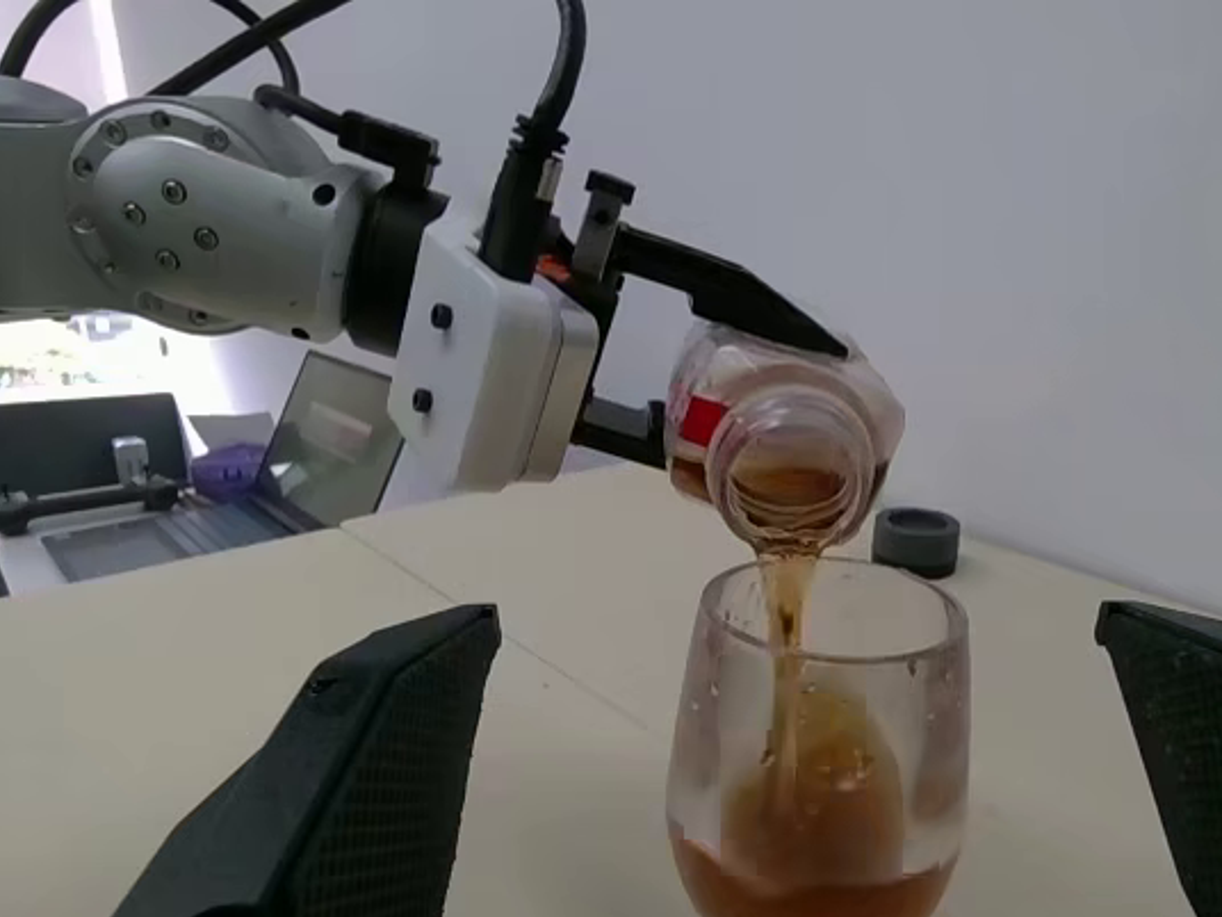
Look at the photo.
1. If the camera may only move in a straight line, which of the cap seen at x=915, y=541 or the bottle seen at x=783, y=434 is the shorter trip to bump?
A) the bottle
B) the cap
A)
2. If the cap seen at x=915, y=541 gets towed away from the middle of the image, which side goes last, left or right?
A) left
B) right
A)
